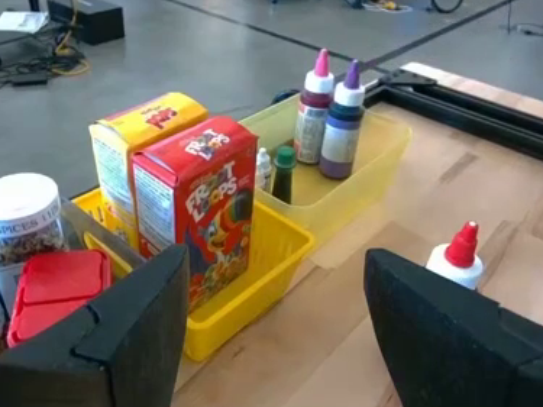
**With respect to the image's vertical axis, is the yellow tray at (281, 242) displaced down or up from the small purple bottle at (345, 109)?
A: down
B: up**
A

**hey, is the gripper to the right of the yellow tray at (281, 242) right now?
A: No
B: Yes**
A

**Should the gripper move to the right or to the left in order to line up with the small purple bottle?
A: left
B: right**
B

